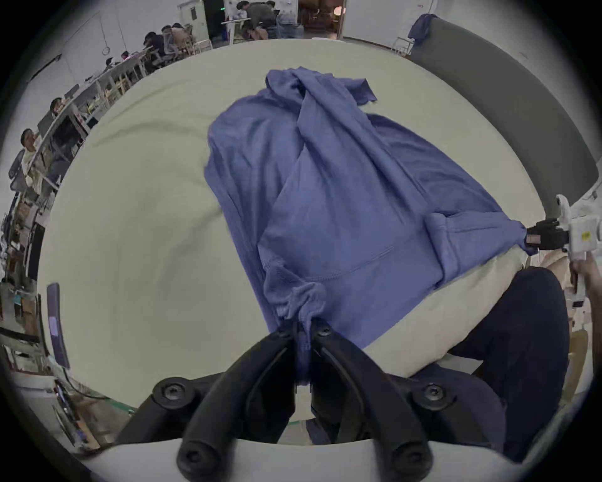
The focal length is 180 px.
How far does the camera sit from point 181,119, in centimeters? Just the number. 22
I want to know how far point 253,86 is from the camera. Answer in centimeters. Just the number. 26
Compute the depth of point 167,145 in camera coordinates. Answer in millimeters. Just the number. 200
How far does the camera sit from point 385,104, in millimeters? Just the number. 269
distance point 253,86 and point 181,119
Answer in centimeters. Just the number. 16
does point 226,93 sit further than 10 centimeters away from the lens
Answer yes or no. Yes.
